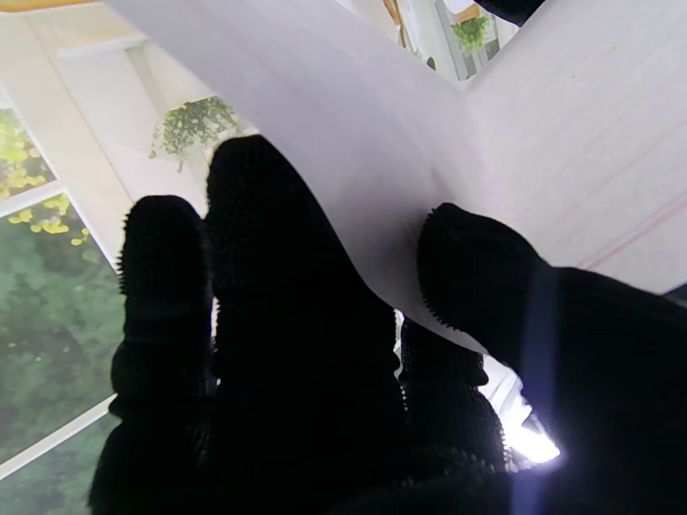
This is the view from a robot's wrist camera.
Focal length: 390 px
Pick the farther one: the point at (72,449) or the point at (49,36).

The point at (72,449)

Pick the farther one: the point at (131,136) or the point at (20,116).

The point at (131,136)

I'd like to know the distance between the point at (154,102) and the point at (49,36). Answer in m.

0.099 m

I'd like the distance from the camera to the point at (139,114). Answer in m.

0.386 m

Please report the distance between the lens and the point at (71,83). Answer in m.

0.347 m

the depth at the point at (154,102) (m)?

0.393 m

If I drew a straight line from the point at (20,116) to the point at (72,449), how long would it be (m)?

0.332 m

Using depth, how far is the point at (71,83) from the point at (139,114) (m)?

0.062 m

